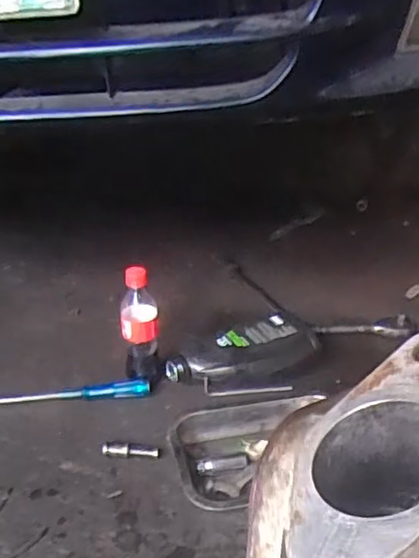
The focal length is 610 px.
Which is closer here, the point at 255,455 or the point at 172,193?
the point at 255,455

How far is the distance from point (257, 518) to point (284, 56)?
1.912 ft

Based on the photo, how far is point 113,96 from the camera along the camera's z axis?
2.310ft

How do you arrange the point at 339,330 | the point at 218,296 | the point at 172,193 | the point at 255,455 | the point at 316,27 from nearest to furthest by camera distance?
the point at 316,27 → the point at 255,455 → the point at 339,330 → the point at 218,296 → the point at 172,193

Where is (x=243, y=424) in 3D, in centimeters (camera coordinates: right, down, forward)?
(4.8, 20.5, 83.5)

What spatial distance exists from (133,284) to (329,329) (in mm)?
369

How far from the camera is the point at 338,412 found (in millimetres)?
181

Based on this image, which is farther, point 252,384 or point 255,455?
point 252,384

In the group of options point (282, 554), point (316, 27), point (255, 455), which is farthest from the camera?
point (255, 455)

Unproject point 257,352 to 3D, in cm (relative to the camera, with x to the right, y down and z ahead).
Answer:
(7.4, 11.4, 92.4)

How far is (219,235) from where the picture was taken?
1575mm

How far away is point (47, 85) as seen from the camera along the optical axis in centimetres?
69.2

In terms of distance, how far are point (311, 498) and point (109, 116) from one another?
0.60 metres

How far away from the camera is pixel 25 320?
44.24 inches

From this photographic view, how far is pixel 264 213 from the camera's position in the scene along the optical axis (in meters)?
1.50

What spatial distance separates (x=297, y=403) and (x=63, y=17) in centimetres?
55.3

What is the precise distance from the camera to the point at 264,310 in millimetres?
1177

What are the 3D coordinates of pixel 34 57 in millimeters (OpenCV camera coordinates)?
(-179, -221, 654)

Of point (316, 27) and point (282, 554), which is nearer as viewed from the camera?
point (282, 554)

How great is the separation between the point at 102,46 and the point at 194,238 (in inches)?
37.99

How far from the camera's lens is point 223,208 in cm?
152.1

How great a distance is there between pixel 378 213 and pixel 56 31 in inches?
39.48

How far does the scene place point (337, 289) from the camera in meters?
1.25
